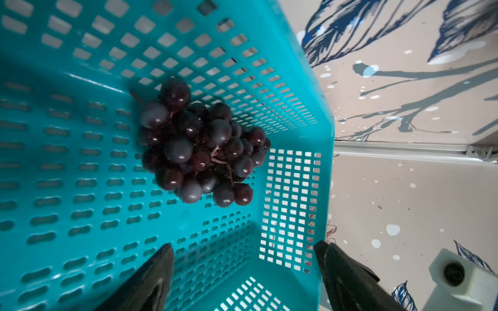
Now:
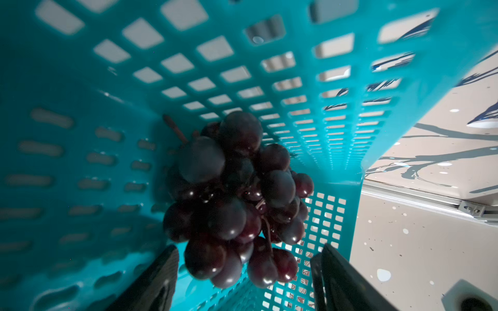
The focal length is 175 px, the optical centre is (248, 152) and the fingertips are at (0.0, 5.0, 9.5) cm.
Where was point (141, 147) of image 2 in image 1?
[120, 114]
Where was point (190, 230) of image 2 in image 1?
[159, 164]
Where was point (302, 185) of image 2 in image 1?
[254, 135]
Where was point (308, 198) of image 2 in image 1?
[288, 157]
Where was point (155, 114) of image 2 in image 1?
[126, 93]
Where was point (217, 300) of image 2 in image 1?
[210, 235]
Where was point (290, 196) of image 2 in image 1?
[226, 135]
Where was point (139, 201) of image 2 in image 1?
[125, 149]
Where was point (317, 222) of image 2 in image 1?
[298, 176]
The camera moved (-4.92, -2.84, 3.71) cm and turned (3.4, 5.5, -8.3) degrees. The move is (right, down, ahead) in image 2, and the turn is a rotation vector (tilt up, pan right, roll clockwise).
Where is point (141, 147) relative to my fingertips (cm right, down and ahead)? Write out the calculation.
Same point in image 1: (120, 114)
Lens distortion: small
With the camera's turn undone = (120, 114) rotated by (-3.4, -5.5, 8.3) degrees = (101, 102)
Parallax in y = 102 - 147 = -45 px
Pixels from centre = 102 - 152 = -50 px
Depth = (focal length * move down - pixels from centre * move ahead) / parallax = (175 * (-2.84) - (-50) * 3.71) / (-45) = (-497 - (-185.5)) / (-45) = -311.5 / (-45) = 6.9 cm
Right of the camera = (x - centre x) * depth / focal length = (141 - 248) * 6.9 / 175 = -4.2 cm
Down from the camera = (y - centre y) * depth / focal length = (147 - 152) * 6.9 / 175 = -0.2 cm
Offset = (right, down, depth) - fingertips = (-4.2, -0.2, 6.9) - (0.0, 5.0, 9.5) = (-4.2, -5.2, -2.6) cm
Between the fingers? no
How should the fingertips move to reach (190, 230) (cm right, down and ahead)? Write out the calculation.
Same point in image 1: (159, 164)
Lens distortion: small
With the camera's turn undone = (159, 164) rotated by (-3.4, -5.5, 8.3) degrees = (135, 160)
Parallax in y = 160 - 230 = -70 px
Pixels from centre = 160 - 152 = 8 px
Depth = (focal length * move down - pixels from centre * move ahead) / parallax = (175 * (-2.84) - 8 * 3.71) / (-70) = (-497 - 29.68) / (-70) = -526.68 / (-70) = 7.5 cm
Right of the camera: about -2.5 cm
Down from the camera: about 3.2 cm
Offset = (right, down, depth) - fingertips = (-2.5, 3.2, 7.5) - (0.0, 5.0, 9.5) = (-2.5, -1.8, -2.0) cm
Between the fingers? no
